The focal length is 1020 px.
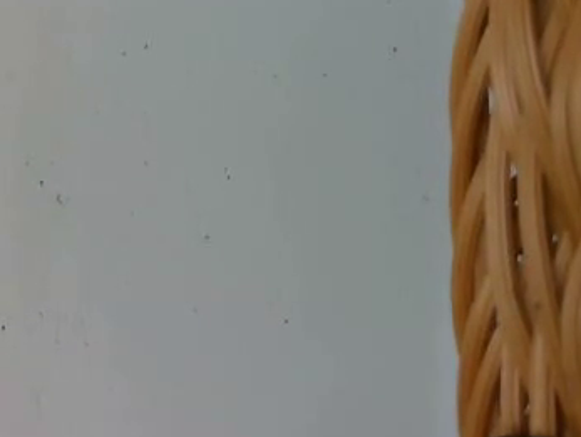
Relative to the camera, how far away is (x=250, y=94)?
0.269 m

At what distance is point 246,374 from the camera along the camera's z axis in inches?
10.70

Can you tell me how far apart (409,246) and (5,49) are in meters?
0.125

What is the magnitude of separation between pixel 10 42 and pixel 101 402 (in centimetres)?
9.0

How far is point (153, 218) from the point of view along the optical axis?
10.12 inches

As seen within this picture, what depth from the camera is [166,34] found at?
257 mm

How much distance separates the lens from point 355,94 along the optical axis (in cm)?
28.5

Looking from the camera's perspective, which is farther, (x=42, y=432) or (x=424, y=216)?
(x=424, y=216)

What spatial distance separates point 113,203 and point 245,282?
4.2 centimetres

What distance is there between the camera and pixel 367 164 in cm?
28.7

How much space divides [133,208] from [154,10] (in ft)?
0.163

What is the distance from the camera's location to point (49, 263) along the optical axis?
0.245 meters

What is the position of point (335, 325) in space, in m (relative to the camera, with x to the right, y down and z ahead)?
(0.012, 0.030, 0.284)

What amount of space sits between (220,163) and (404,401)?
0.291 ft

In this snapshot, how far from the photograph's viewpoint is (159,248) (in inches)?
10.16

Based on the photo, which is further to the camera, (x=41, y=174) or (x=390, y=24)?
(x=390, y=24)

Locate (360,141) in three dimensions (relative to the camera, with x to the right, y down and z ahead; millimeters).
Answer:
(19, -21, 286)

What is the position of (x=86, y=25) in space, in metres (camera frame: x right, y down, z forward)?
(-0.050, -0.047, 0.247)

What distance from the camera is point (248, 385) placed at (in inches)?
10.71

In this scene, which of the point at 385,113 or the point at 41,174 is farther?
the point at 385,113

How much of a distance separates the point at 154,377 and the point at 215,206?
46mm
